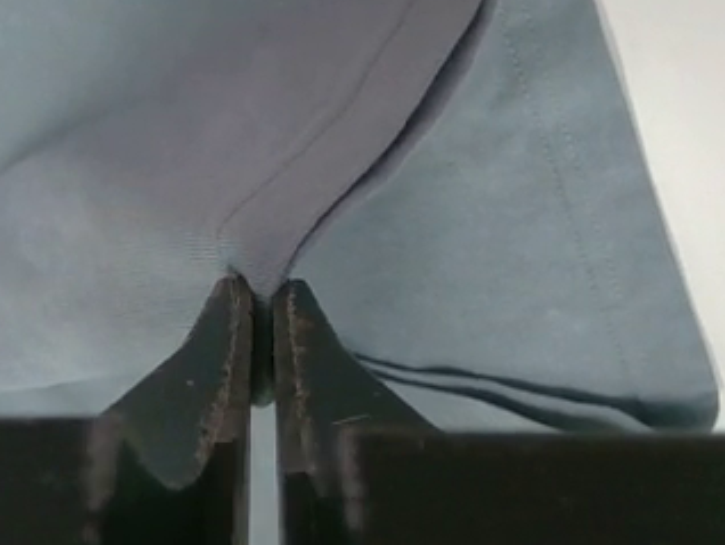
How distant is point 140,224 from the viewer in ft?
1.00

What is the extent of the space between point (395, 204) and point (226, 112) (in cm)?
6.2

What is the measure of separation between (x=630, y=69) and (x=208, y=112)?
0.427 feet

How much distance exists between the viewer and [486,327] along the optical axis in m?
0.31

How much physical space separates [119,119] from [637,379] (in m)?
0.20

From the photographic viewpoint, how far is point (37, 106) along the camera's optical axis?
29.9cm

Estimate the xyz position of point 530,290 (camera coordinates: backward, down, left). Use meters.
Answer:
(-0.299, 0.005, -0.056)

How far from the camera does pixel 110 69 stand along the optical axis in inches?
11.21

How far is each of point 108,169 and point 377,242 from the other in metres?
0.10

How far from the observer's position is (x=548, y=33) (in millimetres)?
256

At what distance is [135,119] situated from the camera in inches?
11.39

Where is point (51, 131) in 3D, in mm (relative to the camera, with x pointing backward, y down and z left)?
(-303, -51, 112)

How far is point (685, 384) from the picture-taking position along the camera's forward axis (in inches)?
12.12

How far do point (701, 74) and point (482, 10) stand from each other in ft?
0.21

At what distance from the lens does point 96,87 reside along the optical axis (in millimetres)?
289

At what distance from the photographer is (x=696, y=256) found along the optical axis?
283 mm

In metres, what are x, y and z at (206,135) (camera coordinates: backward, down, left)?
(-0.281, -0.045, 0.051)

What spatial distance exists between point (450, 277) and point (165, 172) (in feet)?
0.34
